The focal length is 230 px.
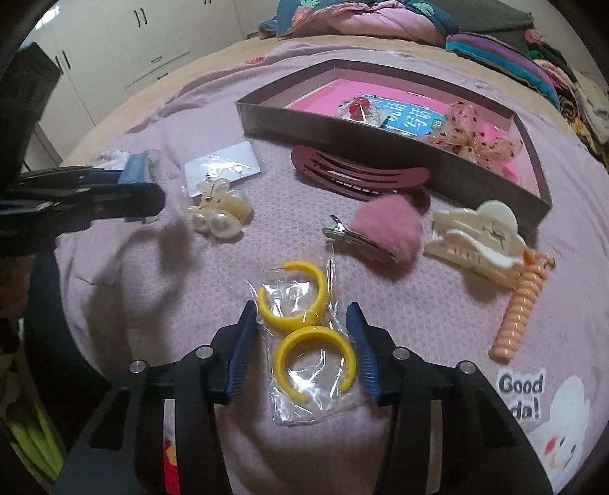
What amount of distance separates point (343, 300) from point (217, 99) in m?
0.379

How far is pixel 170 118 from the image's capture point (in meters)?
0.323

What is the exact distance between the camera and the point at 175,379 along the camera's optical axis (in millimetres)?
61

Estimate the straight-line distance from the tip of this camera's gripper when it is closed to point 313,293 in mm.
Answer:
16

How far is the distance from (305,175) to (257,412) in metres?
0.165

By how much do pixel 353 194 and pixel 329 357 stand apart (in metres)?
0.110

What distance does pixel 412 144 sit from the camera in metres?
0.138

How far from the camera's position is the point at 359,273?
12.9cm

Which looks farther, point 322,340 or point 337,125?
point 337,125

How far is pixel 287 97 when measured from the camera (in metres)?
0.261

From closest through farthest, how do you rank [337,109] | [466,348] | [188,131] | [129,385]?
[129,385]
[466,348]
[337,109]
[188,131]

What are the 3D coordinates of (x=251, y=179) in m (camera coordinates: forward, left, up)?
(0.184, 0.043, 0.059)

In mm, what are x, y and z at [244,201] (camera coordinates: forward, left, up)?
(163, 42, 35)

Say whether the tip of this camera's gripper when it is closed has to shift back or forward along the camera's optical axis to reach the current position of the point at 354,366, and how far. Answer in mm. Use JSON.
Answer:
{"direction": "back", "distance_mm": 31}

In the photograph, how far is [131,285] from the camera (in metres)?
0.147

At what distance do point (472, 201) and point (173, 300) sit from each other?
0.737 ft

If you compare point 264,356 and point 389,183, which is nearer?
point 264,356

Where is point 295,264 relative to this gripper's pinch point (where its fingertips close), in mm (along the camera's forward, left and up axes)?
(0, 5, 29)

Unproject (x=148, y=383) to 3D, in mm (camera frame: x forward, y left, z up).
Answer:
(58, 53, -46)

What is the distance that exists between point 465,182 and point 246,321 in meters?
0.167

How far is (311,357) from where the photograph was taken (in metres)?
0.107

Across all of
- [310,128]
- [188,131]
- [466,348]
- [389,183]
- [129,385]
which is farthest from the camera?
[188,131]

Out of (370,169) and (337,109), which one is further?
(337,109)

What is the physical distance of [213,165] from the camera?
0.606 feet

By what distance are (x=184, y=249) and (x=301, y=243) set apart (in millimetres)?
87

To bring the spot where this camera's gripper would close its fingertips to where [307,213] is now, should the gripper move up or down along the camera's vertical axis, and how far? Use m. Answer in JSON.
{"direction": "up", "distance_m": 0.061}

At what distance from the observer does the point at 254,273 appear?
13.7 centimetres
